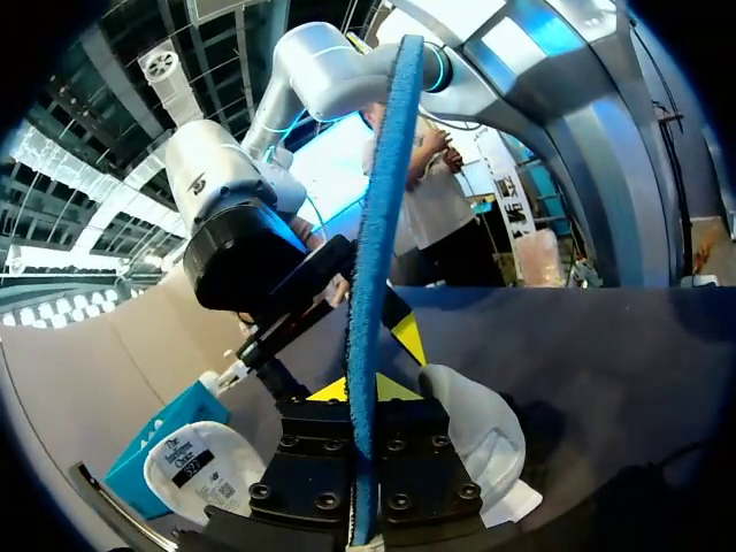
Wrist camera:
The camera depth at point (423,399) is 0.3 feet.
The camera depth at point (237,93) is 11.1 feet.
The camera depth at point (190,207) is 0.6 feet.
The camera depth at point (546,199) is 5.0 feet.
